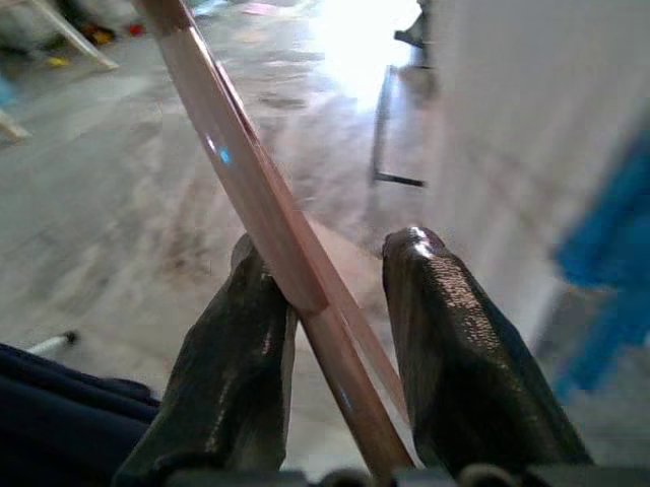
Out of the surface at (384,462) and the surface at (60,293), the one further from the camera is the surface at (60,293).
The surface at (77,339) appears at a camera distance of 91 cm.
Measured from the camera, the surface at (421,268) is 7 cm away.
